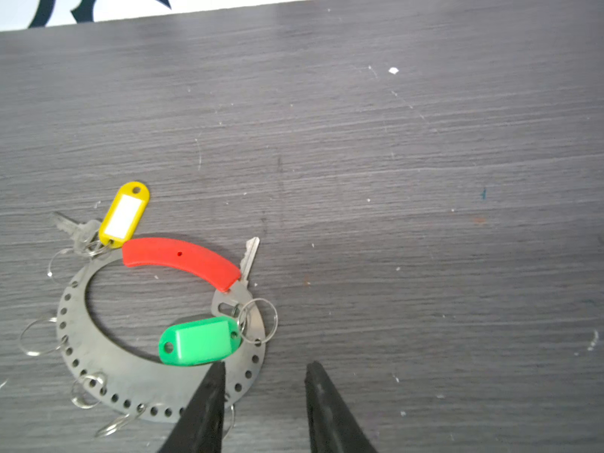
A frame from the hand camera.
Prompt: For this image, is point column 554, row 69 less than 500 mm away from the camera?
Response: Yes.

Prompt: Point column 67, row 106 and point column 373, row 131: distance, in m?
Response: That's roughly 0.272 m.

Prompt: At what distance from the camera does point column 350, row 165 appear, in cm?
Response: The camera is 19.6 cm from point column 350, row 165.

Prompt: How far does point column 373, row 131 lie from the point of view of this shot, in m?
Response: About 0.210 m from the camera.

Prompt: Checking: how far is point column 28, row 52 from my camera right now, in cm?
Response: Maybe 23.5 cm.

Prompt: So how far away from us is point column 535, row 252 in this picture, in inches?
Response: 7.0 in, roughly.

